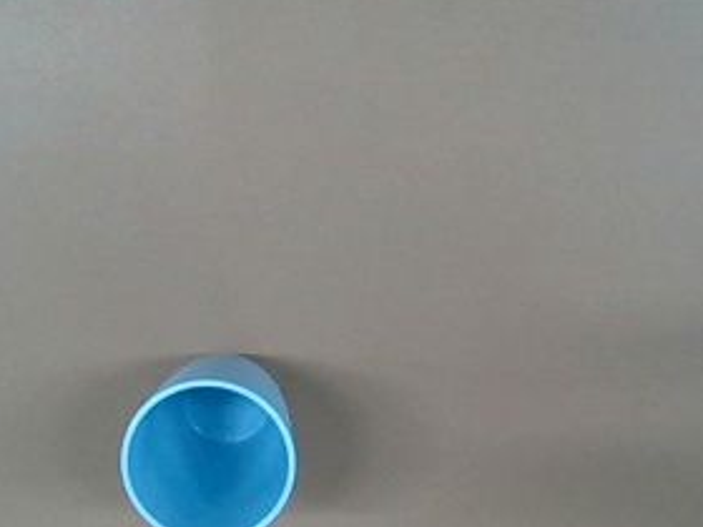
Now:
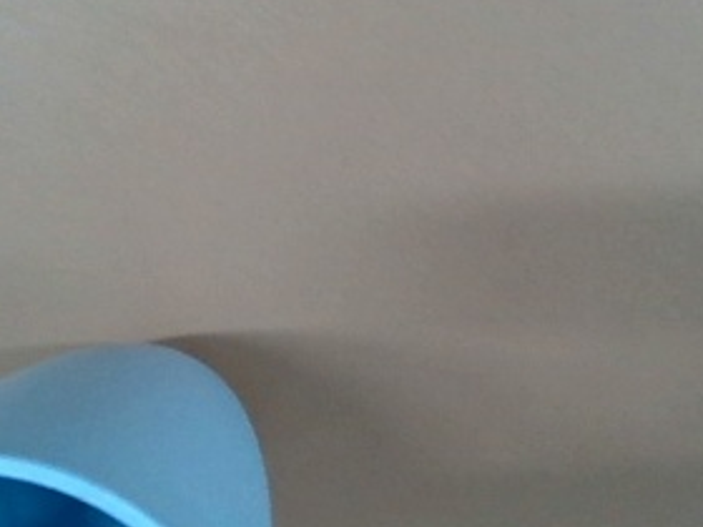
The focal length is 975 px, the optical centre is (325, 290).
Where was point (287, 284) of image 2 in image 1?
[292, 315]
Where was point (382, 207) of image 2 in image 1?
[337, 283]
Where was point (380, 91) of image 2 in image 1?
[339, 233]
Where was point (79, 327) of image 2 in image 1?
[195, 327]
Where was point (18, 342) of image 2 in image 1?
[166, 332]
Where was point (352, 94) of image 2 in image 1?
[327, 233]
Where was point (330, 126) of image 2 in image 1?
[316, 246]
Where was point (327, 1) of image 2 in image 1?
[319, 193]
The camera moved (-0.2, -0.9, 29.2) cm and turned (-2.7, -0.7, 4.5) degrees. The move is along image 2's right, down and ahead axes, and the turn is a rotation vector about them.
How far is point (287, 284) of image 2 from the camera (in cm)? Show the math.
Same point in image 1: (292, 315)
Lens distortion: small
Without the rotation = (292, 315) rotated by (2.7, 0.7, -4.5) degrees = (304, 271)
Parallax in x = 304 - 287 = 17 px
Pixels from centre = 304 - 325 = -21 px
Depth = (focal length · move right - pixels from centre · move ahead) / parallax = (975 · (-0.2) - (-21) · 29.2) / 17 = (-195 - (-613.2)) / 17 = 418.2 / 17 = 24.6 cm
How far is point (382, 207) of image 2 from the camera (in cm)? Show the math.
Same point in image 1: (337, 283)
Lens distortion: small
Without the rotation = (337, 283) rotated by (2.7, 0.7, -4.5) degrees = (347, 236)
Parallax in x = 347 - 382 = -35 px
Pixels from centre = 347 - 325 = 22 px
Depth = (focal length · move right - pixels from centre · move ahead) / parallax = (975 · (-0.2) - 22 · 29.2) / (-35) = (-195 - 642.4) / (-35) = -837.4 / (-35) = 23.9 cm
